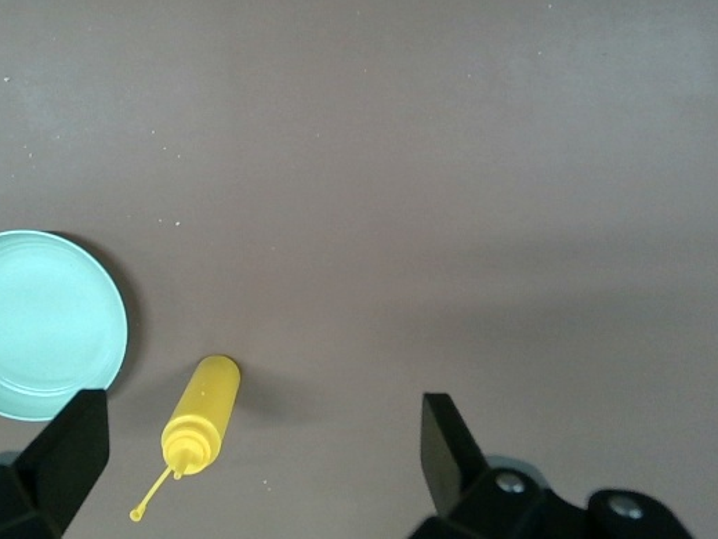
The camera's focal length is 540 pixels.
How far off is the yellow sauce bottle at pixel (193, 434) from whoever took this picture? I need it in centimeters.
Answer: 41.9
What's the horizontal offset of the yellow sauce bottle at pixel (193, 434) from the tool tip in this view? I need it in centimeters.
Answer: left 7.5
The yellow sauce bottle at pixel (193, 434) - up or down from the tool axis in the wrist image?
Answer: down
